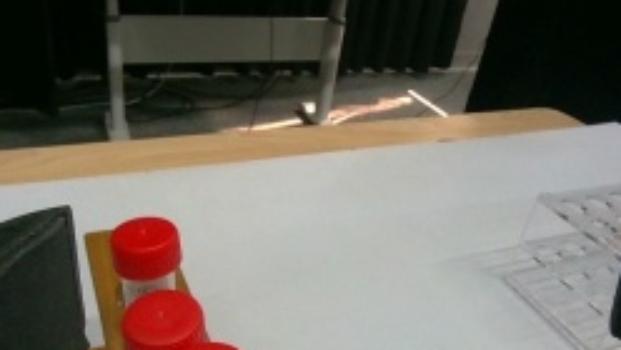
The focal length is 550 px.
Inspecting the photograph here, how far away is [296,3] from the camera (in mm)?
2188

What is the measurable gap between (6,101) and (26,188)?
167.8 centimetres

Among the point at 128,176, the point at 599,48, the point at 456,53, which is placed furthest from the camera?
the point at 456,53

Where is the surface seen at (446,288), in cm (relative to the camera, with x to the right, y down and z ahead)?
(9.4, 7.9, 37.3)

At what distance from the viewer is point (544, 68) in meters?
1.51

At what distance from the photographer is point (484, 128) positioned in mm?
695

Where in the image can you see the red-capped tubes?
(169, 328)

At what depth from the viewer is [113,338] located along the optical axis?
0.19 metres

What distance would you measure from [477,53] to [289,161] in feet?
8.89

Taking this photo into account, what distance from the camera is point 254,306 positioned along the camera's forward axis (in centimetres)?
33.0

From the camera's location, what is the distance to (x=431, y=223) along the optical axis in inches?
17.46

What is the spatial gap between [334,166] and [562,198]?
0.675ft

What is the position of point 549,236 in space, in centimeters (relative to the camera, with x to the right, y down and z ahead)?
(18.9, 4.9, 43.3)

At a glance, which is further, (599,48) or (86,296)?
(599,48)

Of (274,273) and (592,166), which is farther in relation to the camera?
(592,166)

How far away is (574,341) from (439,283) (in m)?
0.09

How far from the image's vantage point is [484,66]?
170.4 centimetres

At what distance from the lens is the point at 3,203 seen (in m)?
0.38
